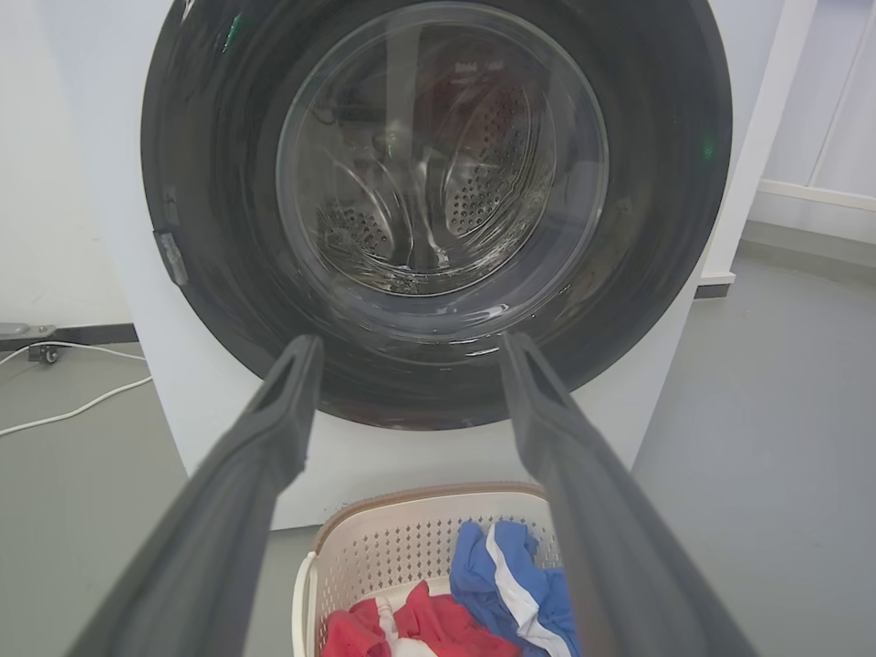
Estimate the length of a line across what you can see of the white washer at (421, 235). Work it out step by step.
True span ~ 54.0 cm
Edge pixels: (104, 235), (708, 235)
Span in pixels = 708 - 104 = 604 px
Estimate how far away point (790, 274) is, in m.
1.412
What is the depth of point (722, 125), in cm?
36.0
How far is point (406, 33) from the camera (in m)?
0.349
